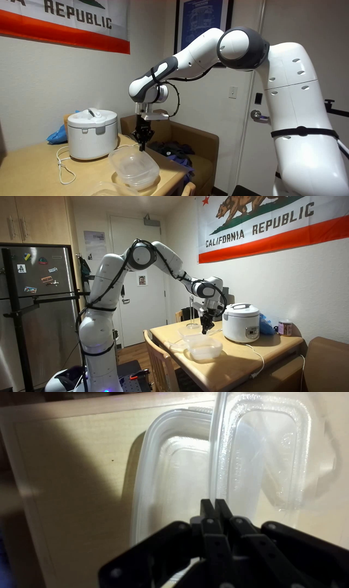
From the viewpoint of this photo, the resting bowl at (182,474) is 12 inches away.
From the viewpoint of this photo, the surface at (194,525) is 5 inches away.
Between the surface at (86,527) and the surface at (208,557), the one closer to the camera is the surface at (208,557).
